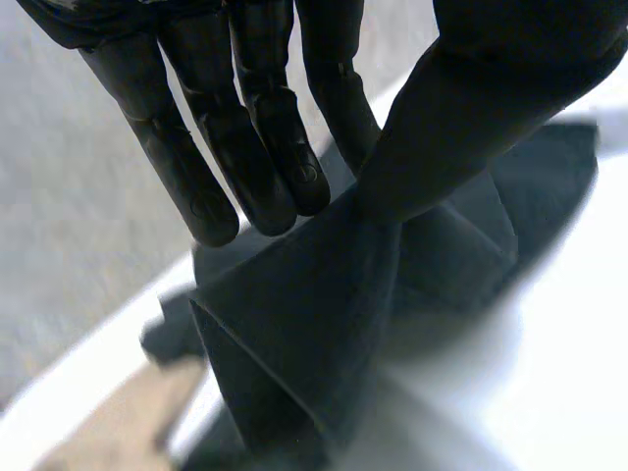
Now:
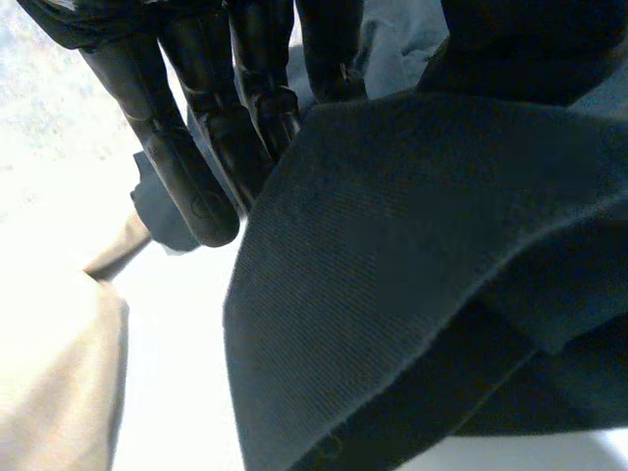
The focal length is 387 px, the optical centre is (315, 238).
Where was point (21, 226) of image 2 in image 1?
[46, 383]
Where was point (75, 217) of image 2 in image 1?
[102, 370]
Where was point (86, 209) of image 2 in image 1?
[112, 361]
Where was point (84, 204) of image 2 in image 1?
[108, 355]
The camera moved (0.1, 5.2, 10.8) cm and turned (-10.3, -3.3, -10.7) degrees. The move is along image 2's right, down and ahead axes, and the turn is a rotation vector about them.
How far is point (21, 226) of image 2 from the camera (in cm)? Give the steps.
In image 1: (46, 383)
Lens distortion: small
With the camera's turn undone = (46, 383) rotated by (10.3, 3.3, 10.7) degrees = (73, 259)
Disparity in x = 73 - 21 = 52 px
Pixels from centre = 73 - 315 = -242 px
Depth = (focal length × move right - pixels from centre × move ahead) / disparity = (387 × 0.1 - (-242) × 10.8) / 52 = (38.7 - (-2613.6)) / 52 = 2652.3 / 52 = 51.0 cm
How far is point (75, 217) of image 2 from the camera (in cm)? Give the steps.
In image 1: (102, 370)
Lens distortion: small
With the camera's turn undone = (102, 370) rotated by (10.3, 3.3, 10.7) degrees = (124, 257)
Disparity in x = 124 - 75 = 49 px
Pixels from centre = 124 - 315 = -191 px
Depth = (focal length × move right - pixels from centre × move ahead) / disparity = (387 × 0.1 - (-191) × 10.8) / 49 = (38.7 - (-2062.8)) / 49 = 2101.5 / 49 = 42.9 cm
